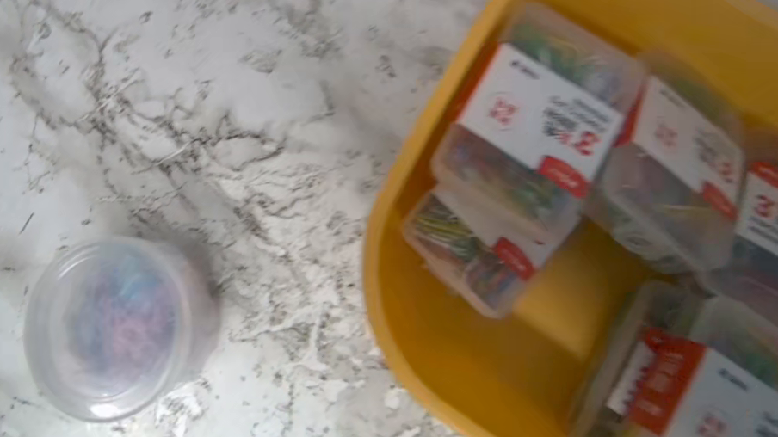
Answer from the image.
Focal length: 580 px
Prompt: Could you tell me the width of the white label at (531, 112)? Roughly is fine.
Response: Roughly 3 cm

Prompt: Measure longest side of the white label at (531, 112). Roughly is fine.
Response: Roughly 5 cm

Prompt: How far does the orange box lie from the point of view of this shot? Roughly is fine.
Response: Roughly 24 cm

